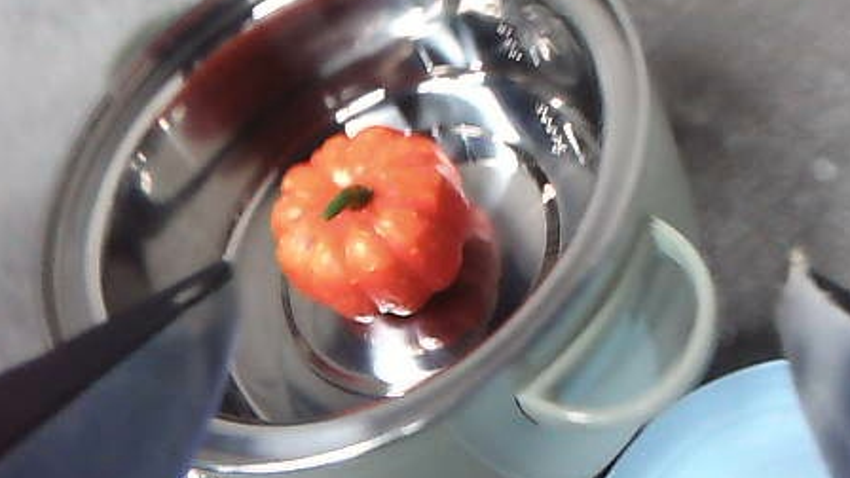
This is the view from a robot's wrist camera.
- Is advancing the gripper 30 centimeters too little to take its fingertips up to the orange pumpkin @ (370, 220)?
1. No
2. Yes
- 1
- gripper needs to line up with the orange pumpkin @ (370, 220). which way should it move sideways, left or right?
1. right
2. left
- 2
